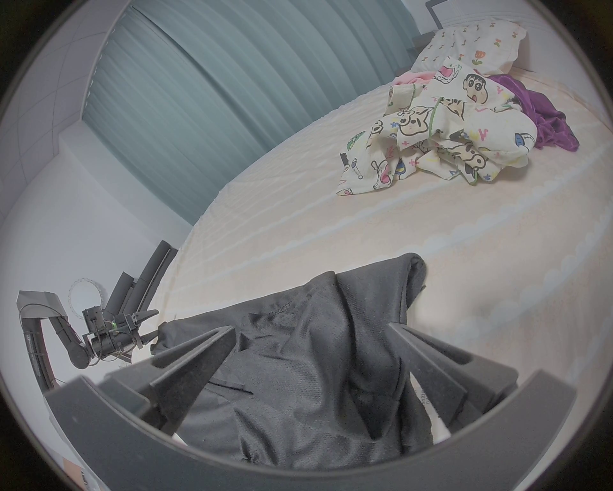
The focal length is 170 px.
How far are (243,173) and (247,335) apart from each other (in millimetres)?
1197

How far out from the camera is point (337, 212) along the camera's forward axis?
0.234 meters

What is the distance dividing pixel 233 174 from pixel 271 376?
6.264 feet

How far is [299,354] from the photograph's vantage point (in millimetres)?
136

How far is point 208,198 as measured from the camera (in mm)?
1909

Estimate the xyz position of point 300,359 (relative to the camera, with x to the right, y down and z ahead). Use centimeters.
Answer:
(-0.5, 10.3, 13.3)

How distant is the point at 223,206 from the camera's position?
2.508 ft

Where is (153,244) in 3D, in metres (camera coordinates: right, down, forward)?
(-2.051, -0.011, 1.736)

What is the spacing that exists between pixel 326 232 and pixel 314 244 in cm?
2.3

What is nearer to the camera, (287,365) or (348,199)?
(287,365)

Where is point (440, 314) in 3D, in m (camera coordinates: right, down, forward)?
(0.101, 0.052, 0.098)

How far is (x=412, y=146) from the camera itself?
0.178 metres

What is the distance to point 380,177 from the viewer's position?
194 millimetres

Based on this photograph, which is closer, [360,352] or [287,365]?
[360,352]

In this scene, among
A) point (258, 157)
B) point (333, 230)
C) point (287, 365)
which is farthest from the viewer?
point (258, 157)

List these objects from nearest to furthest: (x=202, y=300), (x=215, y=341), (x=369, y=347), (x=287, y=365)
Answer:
1. (x=215, y=341)
2. (x=369, y=347)
3. (x=287, y=365)
4. (x=202, y=300)

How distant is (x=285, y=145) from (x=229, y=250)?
731 millimetres

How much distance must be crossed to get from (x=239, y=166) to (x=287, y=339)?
1.818 meters

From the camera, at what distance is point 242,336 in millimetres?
181

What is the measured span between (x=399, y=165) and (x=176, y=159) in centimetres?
225.7

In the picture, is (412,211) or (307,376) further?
(412,211)

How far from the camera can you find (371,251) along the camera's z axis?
0.165m

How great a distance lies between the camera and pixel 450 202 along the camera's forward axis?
0.452 ft
